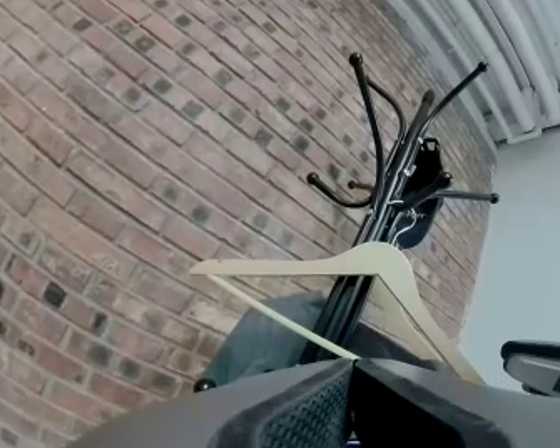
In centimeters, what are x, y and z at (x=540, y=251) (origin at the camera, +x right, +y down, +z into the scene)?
(117.3, 11.7, 75.7)

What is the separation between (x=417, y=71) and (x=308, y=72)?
61.4cm

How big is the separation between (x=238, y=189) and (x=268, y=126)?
184 mm

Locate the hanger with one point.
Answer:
(393, 286)

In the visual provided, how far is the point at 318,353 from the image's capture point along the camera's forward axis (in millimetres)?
301

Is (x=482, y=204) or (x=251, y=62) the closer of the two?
(x=251, y=62)

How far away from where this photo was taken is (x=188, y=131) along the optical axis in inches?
22.00

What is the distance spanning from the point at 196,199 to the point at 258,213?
140 millimetres

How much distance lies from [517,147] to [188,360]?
1.942 meters

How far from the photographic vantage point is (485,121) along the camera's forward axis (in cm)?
120.0

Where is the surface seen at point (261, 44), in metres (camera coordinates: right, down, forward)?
(-0.074, -0.498, 0.643)

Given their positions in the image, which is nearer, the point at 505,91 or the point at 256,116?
the point at 256,116

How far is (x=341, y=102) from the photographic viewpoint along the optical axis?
733mm

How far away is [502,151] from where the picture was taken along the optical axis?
3.936ft

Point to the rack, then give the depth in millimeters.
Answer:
[393, 152], 435 millimeters

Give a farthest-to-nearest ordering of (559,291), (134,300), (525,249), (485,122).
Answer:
1. (485,122)
2. (525,249)
3. (559,291)
4. (134,300)

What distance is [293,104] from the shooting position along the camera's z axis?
666 mm

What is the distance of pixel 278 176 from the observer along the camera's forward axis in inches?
24.86

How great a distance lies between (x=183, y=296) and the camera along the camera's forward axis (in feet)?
1.718
